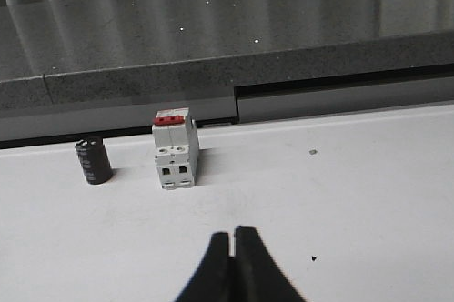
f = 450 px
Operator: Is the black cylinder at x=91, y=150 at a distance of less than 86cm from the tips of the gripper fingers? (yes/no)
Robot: Yes.
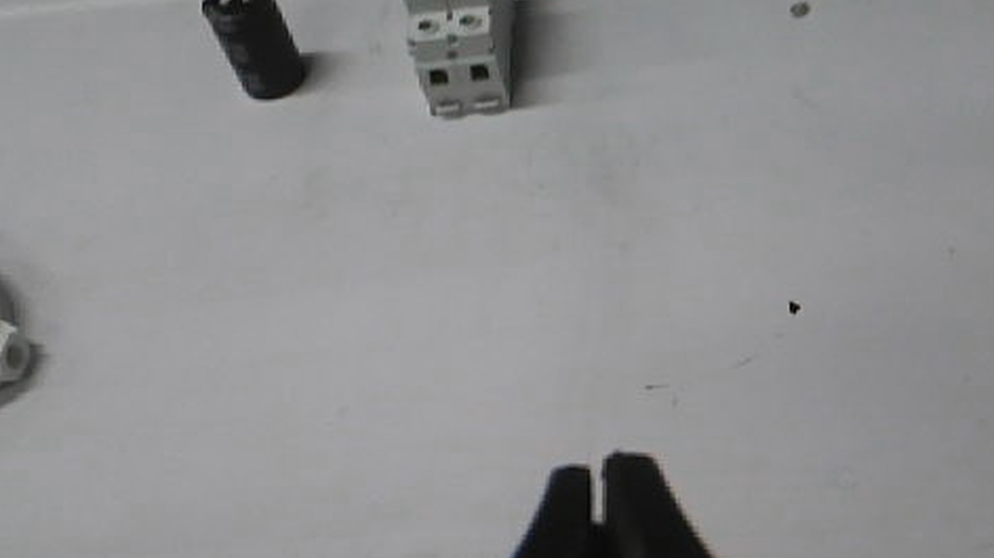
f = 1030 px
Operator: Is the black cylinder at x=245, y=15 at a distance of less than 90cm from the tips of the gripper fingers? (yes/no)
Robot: Yes.
